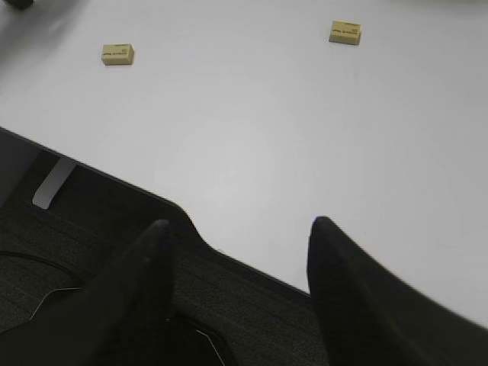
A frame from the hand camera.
Operator: The yellow eraser at pixel column 345, row 32 is to the right of the end effector, true? Answer in JSON.
Robot: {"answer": true}
Operator: how far forward must the claw go to be level with the yellow eraser at pixel column 345, row 32
Answer in centimeters. Answer in JSON.
Robot: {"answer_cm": 34.0}
Operator: Does the hand have to go higher or lower in its camera image to point at the yellow eraser at pixel column 345, row 32? Answer in JSON.
Robot: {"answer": "up"}
